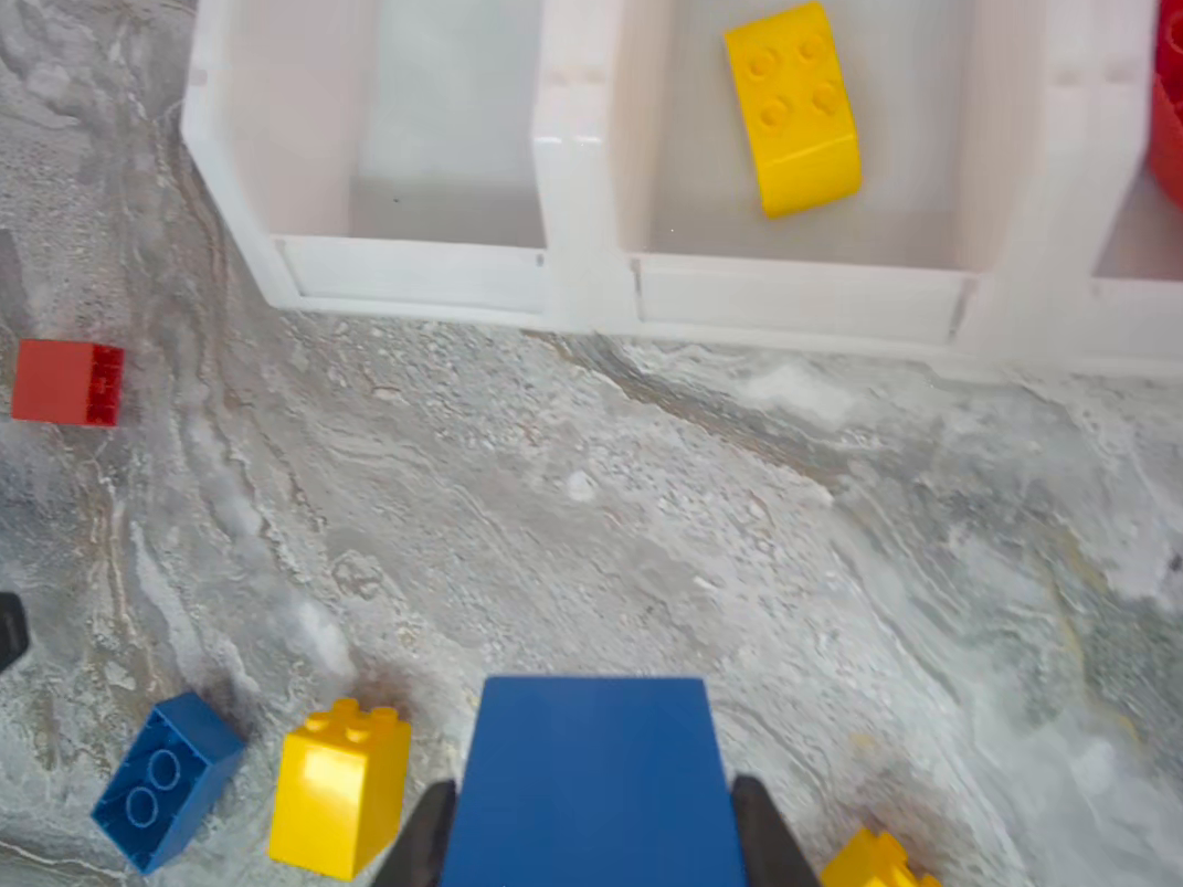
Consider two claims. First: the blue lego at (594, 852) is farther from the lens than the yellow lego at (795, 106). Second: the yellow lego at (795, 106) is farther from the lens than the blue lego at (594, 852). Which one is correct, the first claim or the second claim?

the second claim

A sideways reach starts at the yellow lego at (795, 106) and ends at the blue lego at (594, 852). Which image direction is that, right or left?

left

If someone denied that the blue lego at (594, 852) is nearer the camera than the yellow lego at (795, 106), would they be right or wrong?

wrong

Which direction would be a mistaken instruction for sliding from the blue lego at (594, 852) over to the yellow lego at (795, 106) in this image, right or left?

left

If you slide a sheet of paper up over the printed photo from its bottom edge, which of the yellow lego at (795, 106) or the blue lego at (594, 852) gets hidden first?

the blue lego

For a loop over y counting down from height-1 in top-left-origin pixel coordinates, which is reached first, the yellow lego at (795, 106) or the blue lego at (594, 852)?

the blue lego

